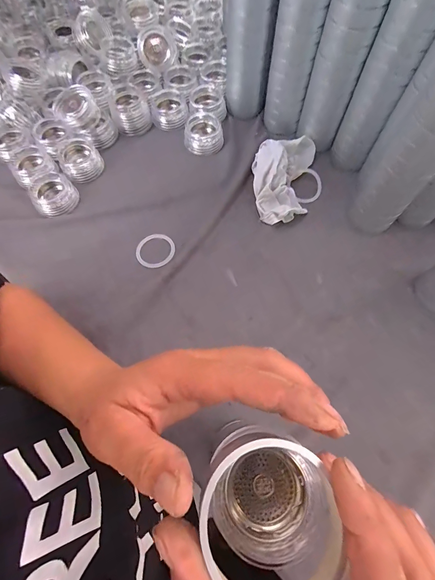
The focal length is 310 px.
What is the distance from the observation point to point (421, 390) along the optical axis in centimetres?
36.2

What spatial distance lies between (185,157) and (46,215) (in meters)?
0.236

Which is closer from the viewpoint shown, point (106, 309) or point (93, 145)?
point (106, 309)

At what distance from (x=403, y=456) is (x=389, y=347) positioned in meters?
0.121

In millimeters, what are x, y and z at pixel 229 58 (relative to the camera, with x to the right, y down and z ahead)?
(18, -347, 464)

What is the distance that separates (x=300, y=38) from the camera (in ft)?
1.273

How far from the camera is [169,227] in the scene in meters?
0.456

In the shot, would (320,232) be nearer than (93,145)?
Yes

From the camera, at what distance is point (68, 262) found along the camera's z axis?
42.6 centimetres

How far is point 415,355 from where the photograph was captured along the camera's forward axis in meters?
0.375

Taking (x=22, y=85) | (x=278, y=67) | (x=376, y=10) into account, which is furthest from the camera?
(x=22, y=85)

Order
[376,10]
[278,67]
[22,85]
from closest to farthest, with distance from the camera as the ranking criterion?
[376,10] → [278,67] → [22,85]

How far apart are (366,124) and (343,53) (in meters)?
0.091

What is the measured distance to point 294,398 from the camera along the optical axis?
0.143 metres

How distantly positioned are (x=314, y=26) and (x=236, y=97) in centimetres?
16.9

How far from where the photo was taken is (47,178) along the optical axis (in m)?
0.459

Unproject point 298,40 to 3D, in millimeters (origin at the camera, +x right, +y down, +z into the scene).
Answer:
(103, -315, 390)

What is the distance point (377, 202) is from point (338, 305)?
0.144m

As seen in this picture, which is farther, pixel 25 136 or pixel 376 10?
pixel 25 136

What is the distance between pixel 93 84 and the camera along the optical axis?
518mm

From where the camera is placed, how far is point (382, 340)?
0.387 metres

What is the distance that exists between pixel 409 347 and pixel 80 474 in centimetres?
37.6

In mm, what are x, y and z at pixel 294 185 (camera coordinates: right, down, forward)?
(119, -161, 474)
